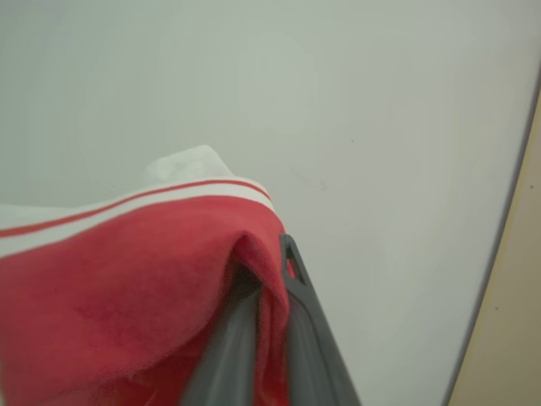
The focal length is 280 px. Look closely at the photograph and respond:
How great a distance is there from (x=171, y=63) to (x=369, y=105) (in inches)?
10.42

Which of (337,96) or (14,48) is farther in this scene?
(337,96)

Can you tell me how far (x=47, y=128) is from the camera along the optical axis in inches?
10.09

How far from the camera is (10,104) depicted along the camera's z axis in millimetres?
245

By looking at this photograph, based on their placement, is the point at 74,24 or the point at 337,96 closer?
the point at 74,24

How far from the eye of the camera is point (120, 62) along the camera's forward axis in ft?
0.898

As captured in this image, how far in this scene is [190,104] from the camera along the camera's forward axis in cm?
30.1

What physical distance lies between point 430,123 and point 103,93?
46.5 centimetres

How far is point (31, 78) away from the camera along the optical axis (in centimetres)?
24.9

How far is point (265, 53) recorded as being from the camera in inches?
12.90

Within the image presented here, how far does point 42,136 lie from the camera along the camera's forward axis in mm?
255

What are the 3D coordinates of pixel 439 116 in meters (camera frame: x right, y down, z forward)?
(0.285, -0.147, 0.463)

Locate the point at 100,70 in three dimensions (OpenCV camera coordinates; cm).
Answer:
(-16.3, -12.6, 26.8)

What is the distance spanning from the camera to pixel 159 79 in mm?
288

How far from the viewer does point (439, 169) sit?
19.09 inches

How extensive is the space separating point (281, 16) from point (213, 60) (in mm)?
100

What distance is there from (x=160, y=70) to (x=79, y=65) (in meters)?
0.072

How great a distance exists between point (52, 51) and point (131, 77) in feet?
0.223

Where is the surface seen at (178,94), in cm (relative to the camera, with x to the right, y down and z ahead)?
(-9.7, -11.3, 29.6)

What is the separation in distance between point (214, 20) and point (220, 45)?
0.082 ft

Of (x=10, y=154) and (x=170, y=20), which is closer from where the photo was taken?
(x=10, y=154)
